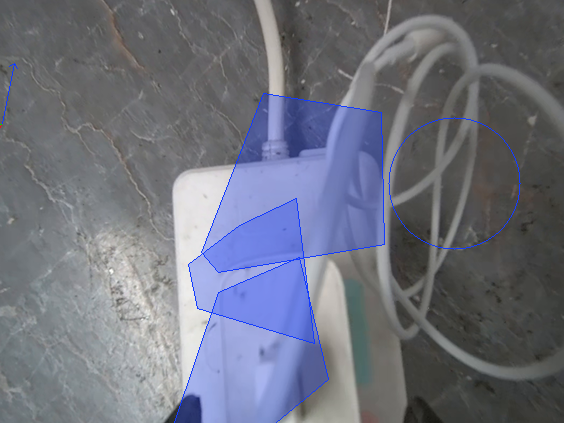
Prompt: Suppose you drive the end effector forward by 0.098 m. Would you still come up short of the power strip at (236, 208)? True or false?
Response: false

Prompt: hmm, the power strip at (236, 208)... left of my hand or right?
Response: Left.

